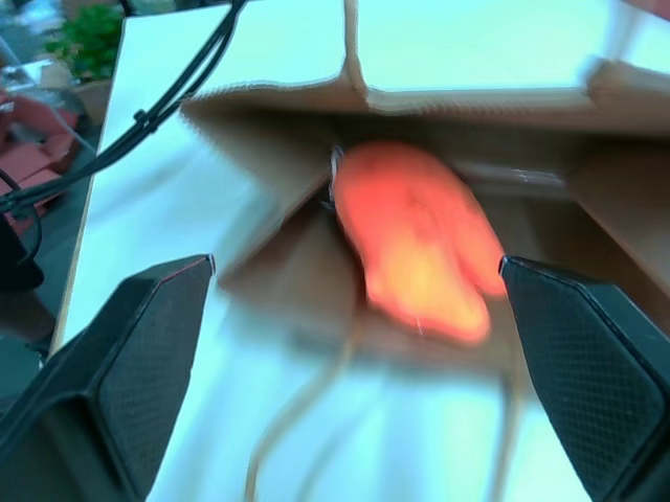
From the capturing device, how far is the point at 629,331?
0.061 m

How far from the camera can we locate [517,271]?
0.310ft

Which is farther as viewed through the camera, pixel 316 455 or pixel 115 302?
pixel 316 455

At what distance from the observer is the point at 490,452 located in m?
0.156

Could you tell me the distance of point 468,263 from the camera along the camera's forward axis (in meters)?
0.180

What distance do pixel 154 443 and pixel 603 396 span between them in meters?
0.074

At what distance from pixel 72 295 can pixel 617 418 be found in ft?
0.780

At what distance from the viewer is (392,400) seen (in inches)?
6.80

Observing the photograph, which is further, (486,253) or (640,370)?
(486,253)

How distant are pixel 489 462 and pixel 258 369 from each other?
0.099 metres

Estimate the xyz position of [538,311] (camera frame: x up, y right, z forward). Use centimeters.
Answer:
(-1.2, 4.3, 8.3)

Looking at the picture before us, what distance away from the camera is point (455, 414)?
168 millimetres

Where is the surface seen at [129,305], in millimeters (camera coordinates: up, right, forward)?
(-9, -33, 68)

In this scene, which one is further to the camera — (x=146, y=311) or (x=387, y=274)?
(x=387, y=274)

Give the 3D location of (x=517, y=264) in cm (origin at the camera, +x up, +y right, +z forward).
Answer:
(-0.3, 4.4, 9.5)

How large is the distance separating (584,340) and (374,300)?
109 mm

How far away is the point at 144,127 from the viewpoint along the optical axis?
236 mm

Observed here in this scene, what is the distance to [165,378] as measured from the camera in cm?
7.2

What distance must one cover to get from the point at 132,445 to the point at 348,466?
0.372ft

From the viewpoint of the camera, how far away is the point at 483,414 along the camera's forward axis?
6.55 inches

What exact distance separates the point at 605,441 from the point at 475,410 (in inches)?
4.35
